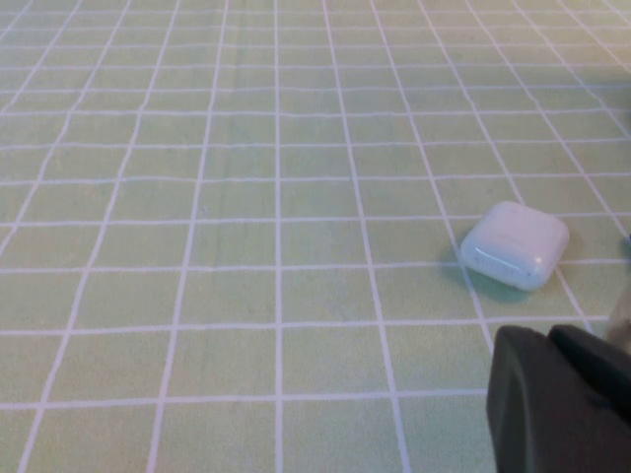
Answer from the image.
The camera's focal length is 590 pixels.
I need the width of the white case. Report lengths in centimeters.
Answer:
approximately 4.3 cm
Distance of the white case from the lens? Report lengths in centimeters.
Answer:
approximately 29.3 cm
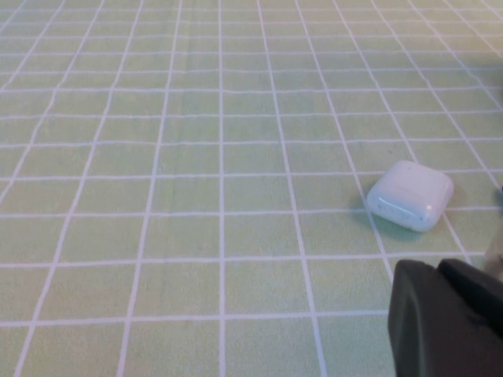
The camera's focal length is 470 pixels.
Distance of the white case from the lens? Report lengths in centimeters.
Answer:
approximately 29.3 cm
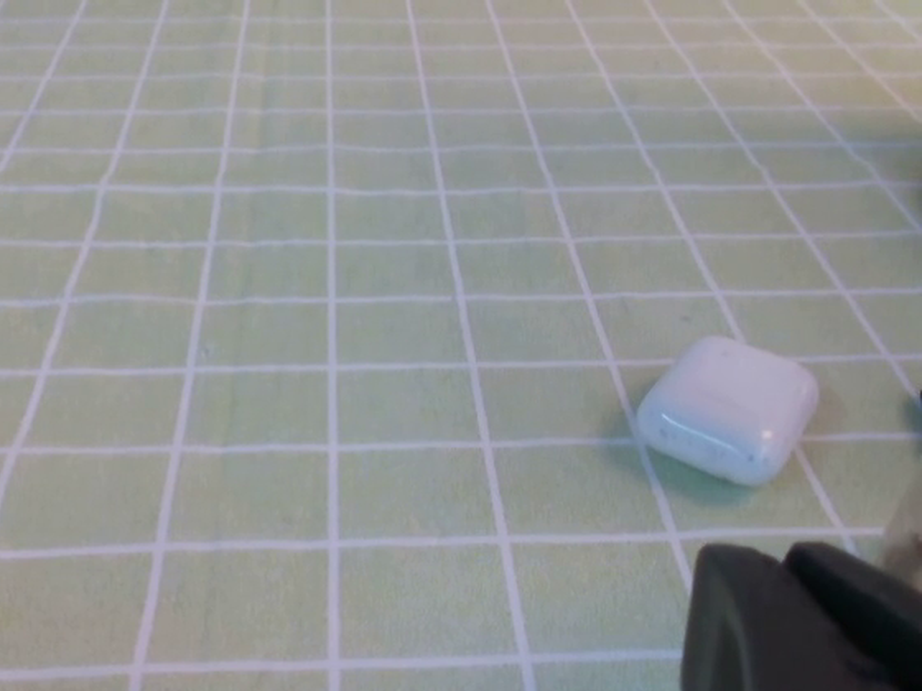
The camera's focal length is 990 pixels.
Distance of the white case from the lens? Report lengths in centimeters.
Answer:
approximately 29.3 cm
